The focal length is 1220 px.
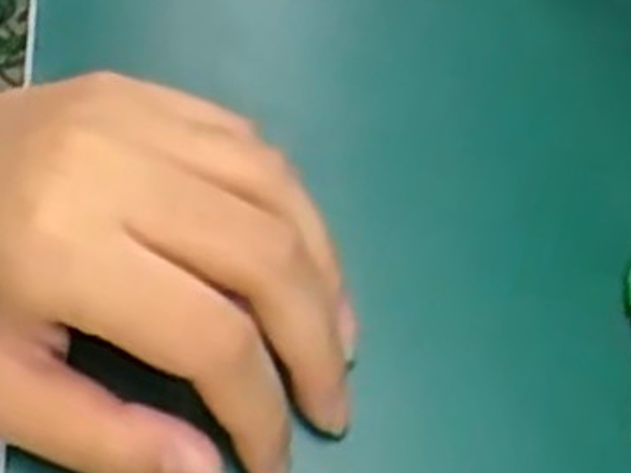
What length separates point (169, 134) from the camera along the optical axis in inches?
10.04

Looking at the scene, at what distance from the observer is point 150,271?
9.38 inches

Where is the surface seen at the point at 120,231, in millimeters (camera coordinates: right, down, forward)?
(-39, -1, 239)

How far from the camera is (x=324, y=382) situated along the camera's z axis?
264mm

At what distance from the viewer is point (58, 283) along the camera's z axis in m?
0.232

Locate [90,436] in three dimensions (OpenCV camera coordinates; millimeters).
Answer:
(-46, 40, 248)

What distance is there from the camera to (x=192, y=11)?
1.128 feet

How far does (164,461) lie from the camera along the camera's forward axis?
9.66 inches

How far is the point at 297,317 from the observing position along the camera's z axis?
25.2cm

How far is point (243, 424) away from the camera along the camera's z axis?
0.247m

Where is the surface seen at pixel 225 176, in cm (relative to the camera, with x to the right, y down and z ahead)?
(-1.9, -1.2, 25.2)

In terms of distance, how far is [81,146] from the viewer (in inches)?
9.59

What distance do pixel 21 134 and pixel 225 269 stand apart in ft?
0.176

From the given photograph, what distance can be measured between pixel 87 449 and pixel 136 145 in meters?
0.063

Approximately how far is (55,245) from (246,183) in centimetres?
4.3
